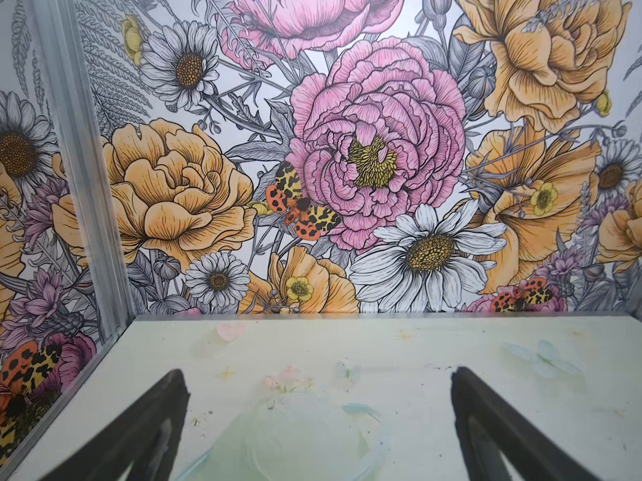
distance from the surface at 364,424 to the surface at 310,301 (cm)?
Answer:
26.2
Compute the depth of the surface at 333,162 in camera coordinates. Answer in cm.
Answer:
49.8
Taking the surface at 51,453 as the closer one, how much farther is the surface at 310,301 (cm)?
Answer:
28.0
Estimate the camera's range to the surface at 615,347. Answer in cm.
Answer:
54.6
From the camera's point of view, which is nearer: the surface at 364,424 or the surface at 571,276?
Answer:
surface at 364,424
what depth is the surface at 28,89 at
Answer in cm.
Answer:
35.3
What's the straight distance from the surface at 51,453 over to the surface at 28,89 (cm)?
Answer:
42.9
